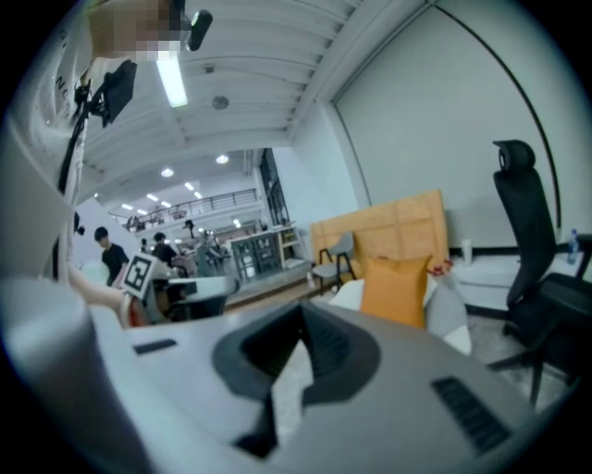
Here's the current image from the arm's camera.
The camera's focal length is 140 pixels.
Prompt: I need the actual distance from the surface at column 286, row 289 to the surface at column 340, row 234, not the on-screen one.
[A] 2.48 metres
[B] 1.14 metres
[C] 1.68 metres
Response: [B]

Prompt: How far does the camera sit from the surface at column 340, row 234?
[A] 3.01 metres
[B] 1.80 metres
Response: [B]

Prompt: How far does the camera sit from the surface at column 340, row 157?
[A] 1.51 metres
[B] 0.80 metres
Response: [A]

Prompt: Which is farther out, the surface at column 297, row 263 or the surface at column 303, row 161?
[A] the surface at column 297, row 263
[B] the surface at column 303, row 161
Response: [A]

